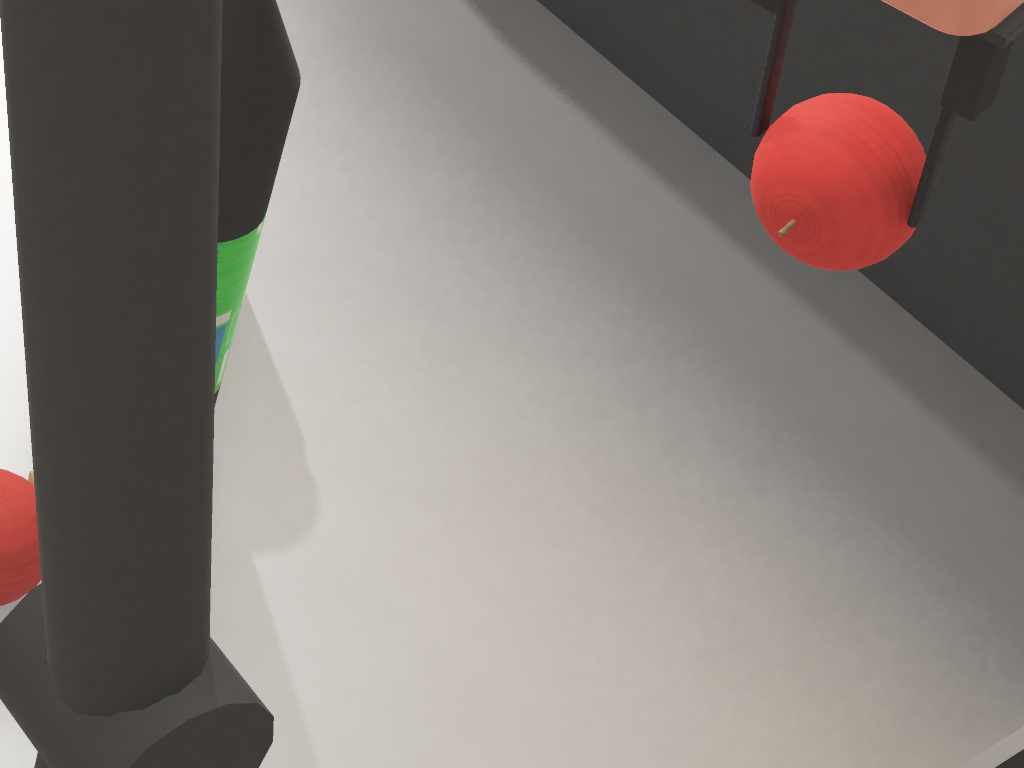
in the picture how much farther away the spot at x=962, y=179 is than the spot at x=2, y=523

The spot at x=962, y=179 is farther from the camera than the spot at x=2, y=523 by 16.0 in.

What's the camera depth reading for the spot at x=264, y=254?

In this image, the depth of the spot at x=264, y=254 is roughly 52.9 in.

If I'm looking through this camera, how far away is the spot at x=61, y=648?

The spot at x=61, y=648 is at a depth of 30.2 in.

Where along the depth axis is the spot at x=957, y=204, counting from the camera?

The spot at x=957, y=204 sits 57.0 in from the camera.

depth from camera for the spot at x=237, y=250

Seen from the camera, the spot at x=237, y=250 lies at a depth of 43.1 in.

